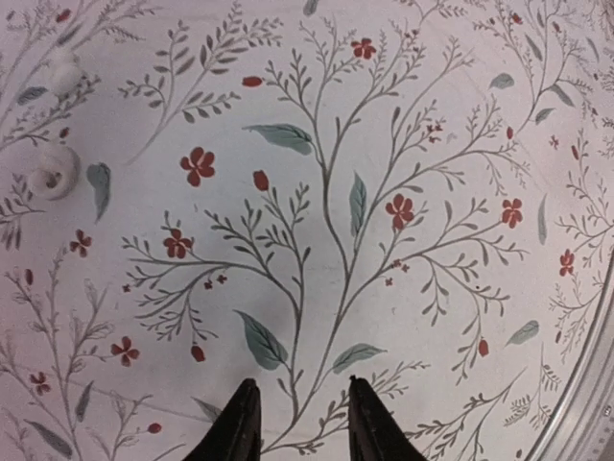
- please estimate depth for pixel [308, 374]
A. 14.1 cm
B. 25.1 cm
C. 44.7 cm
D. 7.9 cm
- A. 14.1 cm
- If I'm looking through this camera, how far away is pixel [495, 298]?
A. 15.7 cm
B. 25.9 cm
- A. 15.7 cm
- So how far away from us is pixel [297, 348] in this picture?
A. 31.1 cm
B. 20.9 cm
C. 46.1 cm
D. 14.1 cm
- D. 14.1 cm
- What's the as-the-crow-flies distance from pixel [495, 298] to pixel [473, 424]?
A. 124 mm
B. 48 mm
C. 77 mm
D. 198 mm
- C. 77 mm
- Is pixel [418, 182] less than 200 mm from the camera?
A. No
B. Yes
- B. Yes
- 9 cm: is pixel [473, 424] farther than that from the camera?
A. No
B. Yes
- B. Yes
